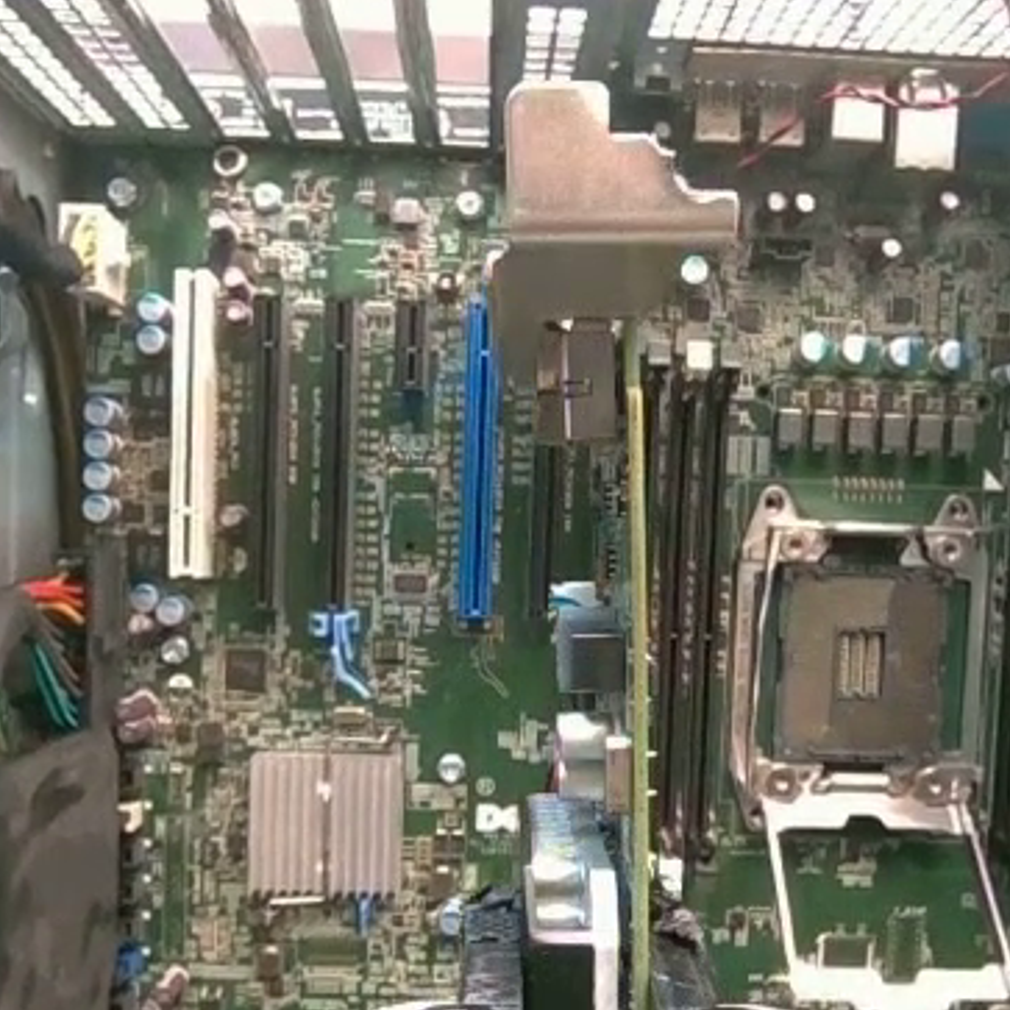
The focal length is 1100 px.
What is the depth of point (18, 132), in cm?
28.3
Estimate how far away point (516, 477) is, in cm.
32.1
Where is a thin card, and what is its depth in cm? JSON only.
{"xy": [582, 900], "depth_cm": 13.1}
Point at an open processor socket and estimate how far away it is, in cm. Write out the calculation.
Location: (861, 660)
Edge pixels: (730, 765), (963, 749)
Apparent size = √((963 − 730)² + (765 − 749)²) = 234 px
Physical size ≈ 7.2 cm
Distance = focal length × physical size / apparent size = 1100 × 7.2 / 234 = 33.8 cm
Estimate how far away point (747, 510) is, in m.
0.325
